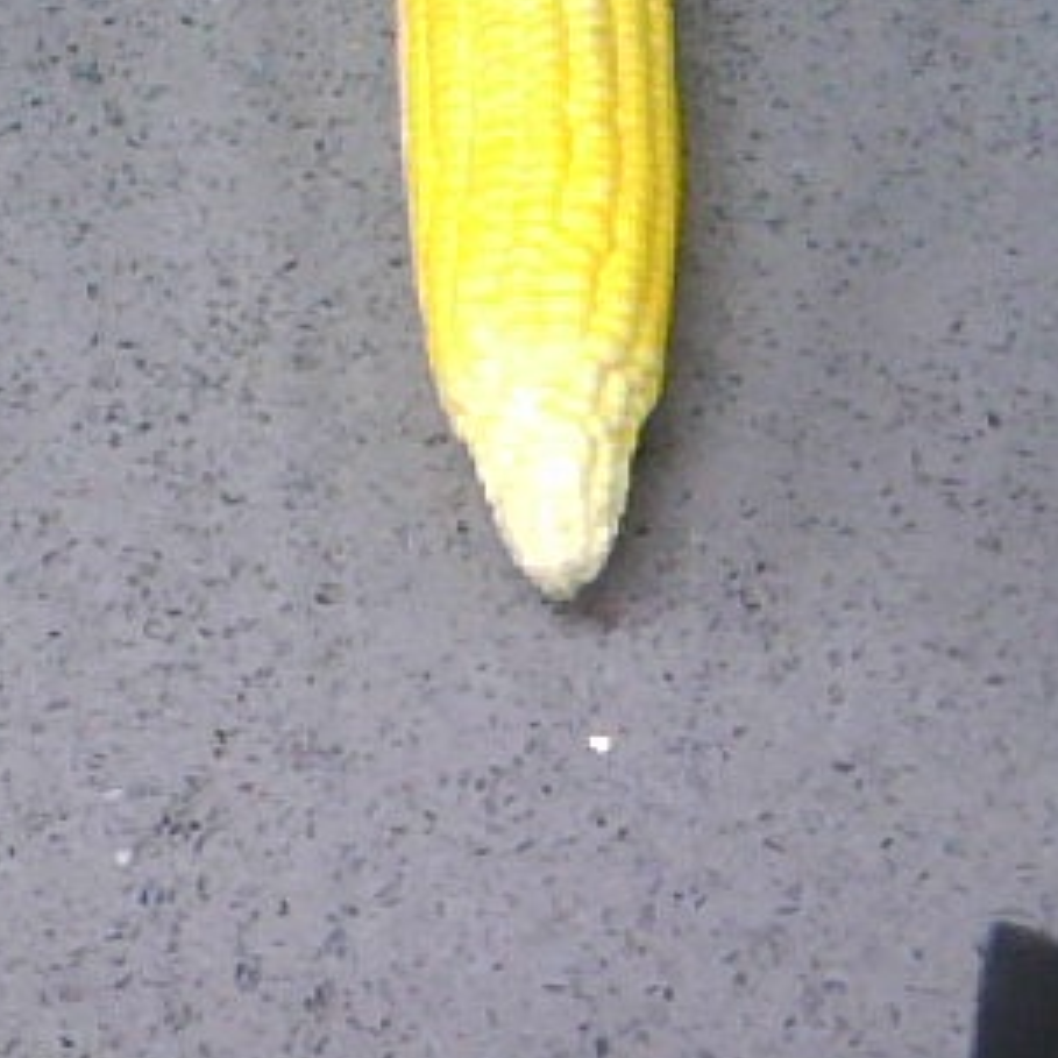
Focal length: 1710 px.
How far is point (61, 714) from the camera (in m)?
0.275
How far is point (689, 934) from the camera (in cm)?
25.8
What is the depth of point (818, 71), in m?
0.347
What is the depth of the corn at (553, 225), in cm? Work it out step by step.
Actual span ≈ 4.3 cm
Opposite edges: (414, 231), (675, 221)
Span in the image = √((675 − 414)² + (231 − 221)²) = 261 px
Distance = focal length × actual span / span in the image = 1710 × 4.3 / 261 = 28.2 cm
